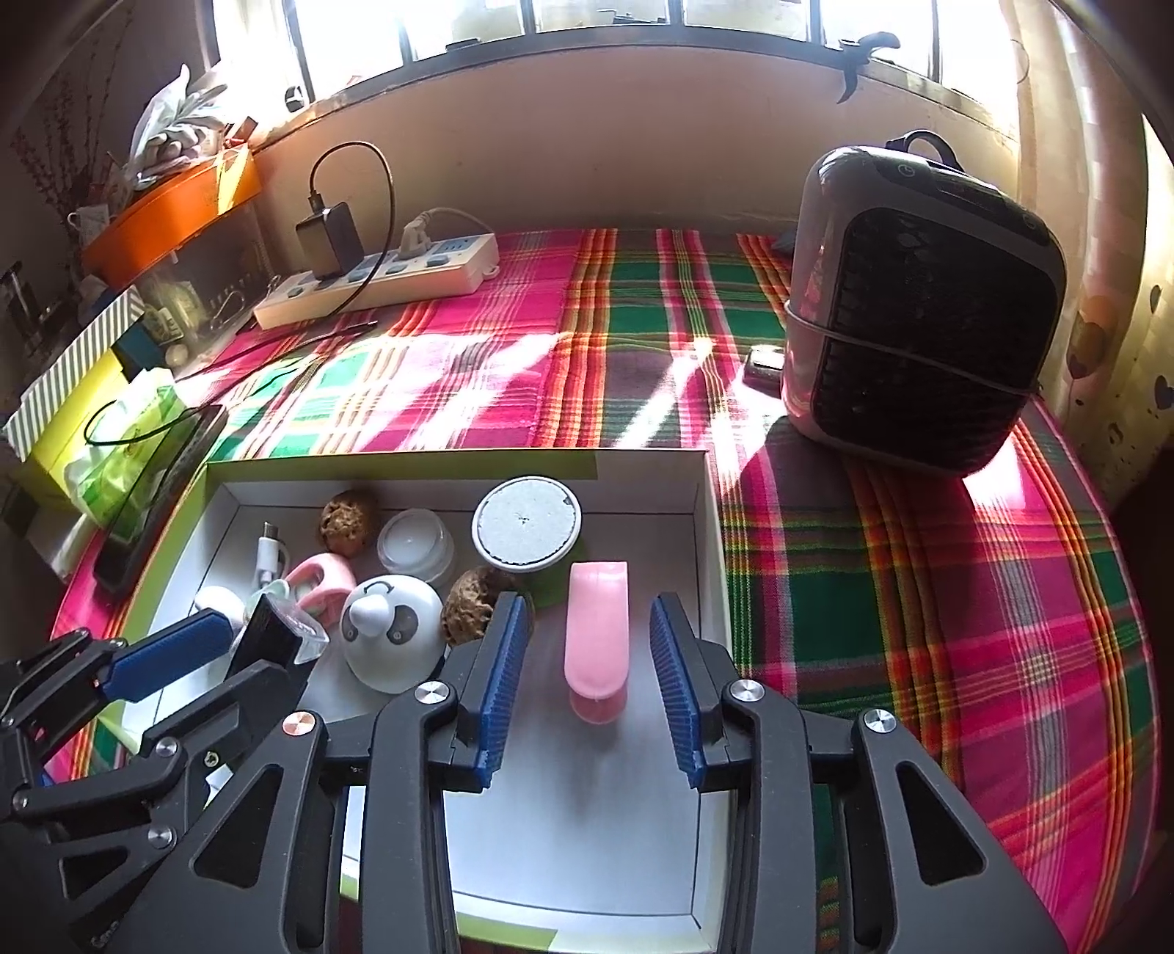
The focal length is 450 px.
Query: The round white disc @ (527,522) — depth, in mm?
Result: 135 mm
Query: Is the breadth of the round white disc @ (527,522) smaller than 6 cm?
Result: yes
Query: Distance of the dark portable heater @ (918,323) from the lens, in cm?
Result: 12 cm
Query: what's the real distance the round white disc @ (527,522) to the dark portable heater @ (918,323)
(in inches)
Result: 6 in
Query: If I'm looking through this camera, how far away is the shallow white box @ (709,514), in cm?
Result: 13 cm
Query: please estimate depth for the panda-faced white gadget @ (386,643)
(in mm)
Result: 127 mm
